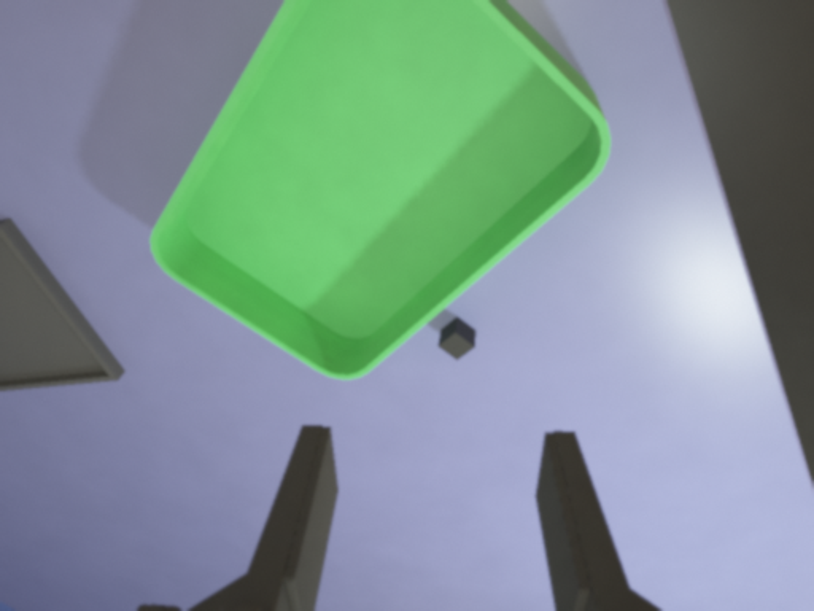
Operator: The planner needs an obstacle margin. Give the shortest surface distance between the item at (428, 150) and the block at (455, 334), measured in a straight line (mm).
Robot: 29
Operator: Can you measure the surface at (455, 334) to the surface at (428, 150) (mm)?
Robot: 122
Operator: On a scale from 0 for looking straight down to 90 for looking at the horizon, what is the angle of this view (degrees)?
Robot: 39
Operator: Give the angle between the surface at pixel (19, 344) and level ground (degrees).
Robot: 0
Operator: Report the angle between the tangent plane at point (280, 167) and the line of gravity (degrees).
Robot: 90
